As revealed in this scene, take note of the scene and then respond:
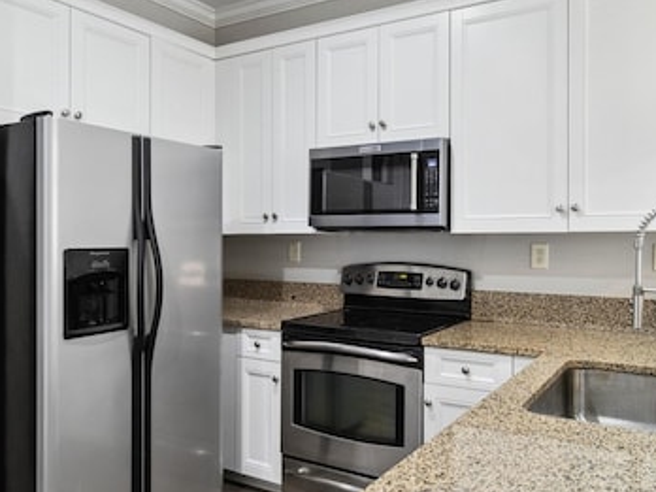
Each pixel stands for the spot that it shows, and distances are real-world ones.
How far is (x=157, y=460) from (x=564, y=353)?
161 centimetres

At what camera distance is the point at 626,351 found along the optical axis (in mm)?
2030

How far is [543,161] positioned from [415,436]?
4.01ft

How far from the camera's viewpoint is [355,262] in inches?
125

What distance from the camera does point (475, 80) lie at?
246 centimetres

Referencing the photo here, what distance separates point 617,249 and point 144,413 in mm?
2056

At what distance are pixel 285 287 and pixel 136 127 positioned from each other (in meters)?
1.22

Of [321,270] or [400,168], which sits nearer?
[400,168]

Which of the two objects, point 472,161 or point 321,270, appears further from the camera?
point 321,270

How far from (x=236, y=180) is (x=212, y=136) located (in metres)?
0.30

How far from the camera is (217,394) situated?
271 cm

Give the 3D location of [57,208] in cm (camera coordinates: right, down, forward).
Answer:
(-90, -13, 200)

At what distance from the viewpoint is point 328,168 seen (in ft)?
9.26

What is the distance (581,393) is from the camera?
73.6 inches

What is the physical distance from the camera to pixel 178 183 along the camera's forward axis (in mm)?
2441

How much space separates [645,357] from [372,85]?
1616 mm

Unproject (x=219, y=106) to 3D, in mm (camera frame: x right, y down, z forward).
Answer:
(-600, -782, 3259)

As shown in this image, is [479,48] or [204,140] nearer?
[479,48]

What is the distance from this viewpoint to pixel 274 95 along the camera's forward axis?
3.04 meters

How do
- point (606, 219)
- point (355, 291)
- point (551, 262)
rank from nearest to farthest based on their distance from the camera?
point (606, 219) → point (551, 262) → point (355, 291)

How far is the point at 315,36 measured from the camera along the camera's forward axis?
9.43 feet

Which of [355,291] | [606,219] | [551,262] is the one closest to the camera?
[606,219]

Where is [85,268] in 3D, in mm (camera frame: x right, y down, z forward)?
(-849, 76, 2104)
